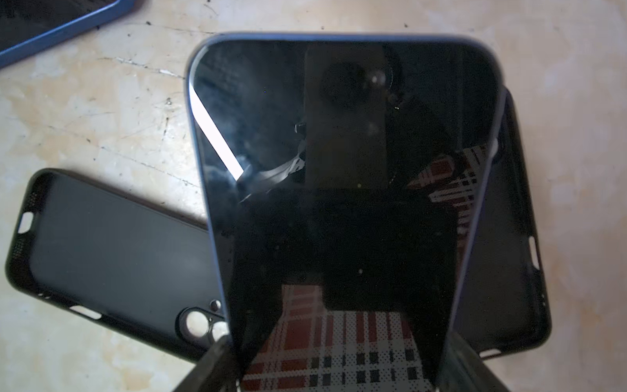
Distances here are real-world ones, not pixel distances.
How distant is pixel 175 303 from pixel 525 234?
0.219 m

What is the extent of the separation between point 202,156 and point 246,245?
24 mm

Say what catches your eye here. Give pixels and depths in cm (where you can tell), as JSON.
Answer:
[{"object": "empty black phone case", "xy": [509, 241], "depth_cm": 15.0}, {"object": "blue-edged phone", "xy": [338, 170]}]

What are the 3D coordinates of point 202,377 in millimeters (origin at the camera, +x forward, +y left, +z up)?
(74, 30, -47)

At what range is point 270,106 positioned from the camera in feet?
0.204

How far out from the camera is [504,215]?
0.150 m

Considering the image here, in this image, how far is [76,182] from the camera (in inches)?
6.92

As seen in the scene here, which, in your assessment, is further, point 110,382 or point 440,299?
point 110,382

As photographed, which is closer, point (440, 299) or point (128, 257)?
point (440, 299)

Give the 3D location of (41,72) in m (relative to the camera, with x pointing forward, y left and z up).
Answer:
(0.180, 0.166, 0.071)

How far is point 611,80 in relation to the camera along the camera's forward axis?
0.468ft

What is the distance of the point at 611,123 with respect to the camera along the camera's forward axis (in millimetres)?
143

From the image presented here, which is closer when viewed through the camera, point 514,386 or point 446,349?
point 446,349

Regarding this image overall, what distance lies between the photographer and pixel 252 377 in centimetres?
8.7

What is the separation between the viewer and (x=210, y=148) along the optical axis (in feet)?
0.218

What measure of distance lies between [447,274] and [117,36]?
0.218 m

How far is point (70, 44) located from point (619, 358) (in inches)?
15.23

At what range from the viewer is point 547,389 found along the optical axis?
0.150 meters
